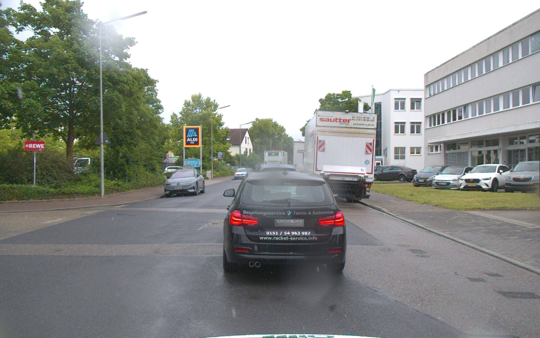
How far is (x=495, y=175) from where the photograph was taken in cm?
2398

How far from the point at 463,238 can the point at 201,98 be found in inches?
2356

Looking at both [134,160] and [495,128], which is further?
[495,128]

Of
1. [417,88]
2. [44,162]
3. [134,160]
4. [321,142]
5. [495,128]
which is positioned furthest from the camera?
[417,88]

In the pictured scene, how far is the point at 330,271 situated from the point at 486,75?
4154 cm

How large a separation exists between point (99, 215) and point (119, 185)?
11.9m

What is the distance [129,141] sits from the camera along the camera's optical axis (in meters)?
30.2

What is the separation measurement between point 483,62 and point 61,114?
36649 mm

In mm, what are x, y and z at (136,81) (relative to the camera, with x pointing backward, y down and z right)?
(-25736, -4561, -7794)

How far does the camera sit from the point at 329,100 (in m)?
77.3

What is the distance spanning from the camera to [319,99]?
248 feet

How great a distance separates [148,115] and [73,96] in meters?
9.15

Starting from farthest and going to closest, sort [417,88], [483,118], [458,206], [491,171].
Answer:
[417,88]
[483,118]
[491,171]
[458,206]

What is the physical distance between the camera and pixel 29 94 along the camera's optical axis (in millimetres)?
20821

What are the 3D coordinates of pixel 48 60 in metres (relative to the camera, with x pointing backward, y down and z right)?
(-25.77, -5.68, -12.83)

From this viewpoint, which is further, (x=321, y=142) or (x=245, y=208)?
(x=321, y=142)

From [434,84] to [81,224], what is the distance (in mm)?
53151

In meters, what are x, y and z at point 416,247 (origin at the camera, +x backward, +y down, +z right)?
(-8.95, 1.53, 2.80)

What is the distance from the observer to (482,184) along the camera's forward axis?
77.5 feet

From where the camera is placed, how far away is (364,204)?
20.5 m

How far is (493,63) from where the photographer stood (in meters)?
41.3

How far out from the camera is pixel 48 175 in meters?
21.4

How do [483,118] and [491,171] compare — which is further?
[483,118]
